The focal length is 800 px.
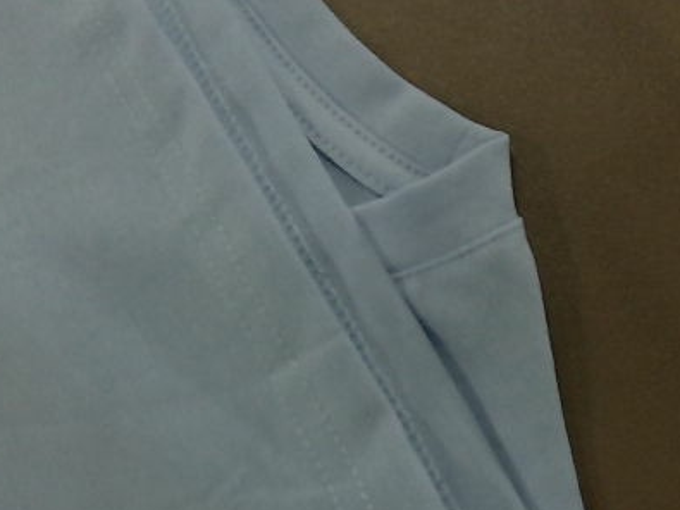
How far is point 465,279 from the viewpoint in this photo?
0.168 m

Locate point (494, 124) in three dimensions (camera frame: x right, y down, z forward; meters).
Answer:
(0.034, -0.029, 0.175)

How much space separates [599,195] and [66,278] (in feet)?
0.408

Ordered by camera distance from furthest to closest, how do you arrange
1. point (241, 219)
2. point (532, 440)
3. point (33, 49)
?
point (33, 49) → point (241, 219) → point (532, 440)

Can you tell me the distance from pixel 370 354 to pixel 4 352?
0.090 m

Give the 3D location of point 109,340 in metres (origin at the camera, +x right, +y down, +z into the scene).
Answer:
(-0.053, 0.020, 0.188)

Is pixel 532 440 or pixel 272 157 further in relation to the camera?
pixel 272 157

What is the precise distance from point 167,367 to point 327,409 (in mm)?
39

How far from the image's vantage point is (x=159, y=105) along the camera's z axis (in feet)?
0.635

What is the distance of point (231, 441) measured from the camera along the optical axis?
176mm

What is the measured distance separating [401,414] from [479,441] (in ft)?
0.056

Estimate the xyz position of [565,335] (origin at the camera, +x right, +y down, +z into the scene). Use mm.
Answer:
(47, 17, 164)

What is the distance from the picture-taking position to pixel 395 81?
182mm

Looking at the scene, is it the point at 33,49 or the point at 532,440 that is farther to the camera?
the point at 33,49

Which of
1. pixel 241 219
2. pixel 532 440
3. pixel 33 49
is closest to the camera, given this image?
pixel 532 440

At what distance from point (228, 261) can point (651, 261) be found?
0.092m

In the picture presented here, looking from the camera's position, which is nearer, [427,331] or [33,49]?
[427,331]

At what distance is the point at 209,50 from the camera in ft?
0.631

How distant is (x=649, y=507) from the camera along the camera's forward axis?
0.509ft

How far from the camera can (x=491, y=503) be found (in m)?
0.160

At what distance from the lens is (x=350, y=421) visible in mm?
169

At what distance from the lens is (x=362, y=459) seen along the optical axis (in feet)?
0.550

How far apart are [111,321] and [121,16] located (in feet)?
0.247
